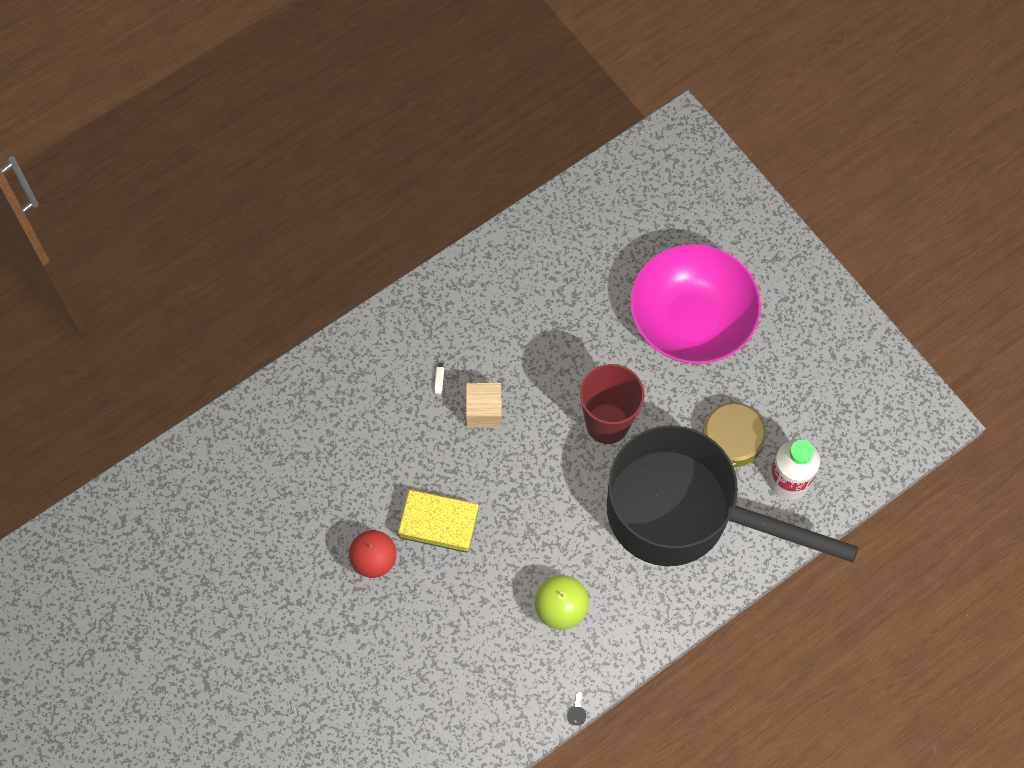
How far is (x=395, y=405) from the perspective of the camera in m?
2.566

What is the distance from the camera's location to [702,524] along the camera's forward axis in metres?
2.502

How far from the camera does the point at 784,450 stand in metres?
2.445

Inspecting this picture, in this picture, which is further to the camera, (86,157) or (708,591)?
(86,157)

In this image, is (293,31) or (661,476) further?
(293,31)

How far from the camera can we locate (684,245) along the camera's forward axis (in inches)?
102.44

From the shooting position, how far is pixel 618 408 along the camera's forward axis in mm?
2562

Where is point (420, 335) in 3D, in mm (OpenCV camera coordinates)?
(-129, -68, 2605)

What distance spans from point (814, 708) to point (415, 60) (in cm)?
148.7

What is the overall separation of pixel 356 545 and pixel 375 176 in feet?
4.306

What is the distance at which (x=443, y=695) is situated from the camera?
7.934 feet

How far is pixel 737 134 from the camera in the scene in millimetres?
3633

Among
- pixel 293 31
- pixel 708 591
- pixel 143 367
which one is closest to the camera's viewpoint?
pixel 708 591

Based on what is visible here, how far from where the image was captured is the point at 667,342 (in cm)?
259.3

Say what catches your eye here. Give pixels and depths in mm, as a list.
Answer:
- sponge [438,521]: 2477 mm
- block [483,405]: 2516 mm

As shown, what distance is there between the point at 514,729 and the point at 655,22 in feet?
5.890

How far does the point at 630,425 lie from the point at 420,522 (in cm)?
31.2

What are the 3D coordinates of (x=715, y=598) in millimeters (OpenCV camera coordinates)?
(272, 287, 2468)
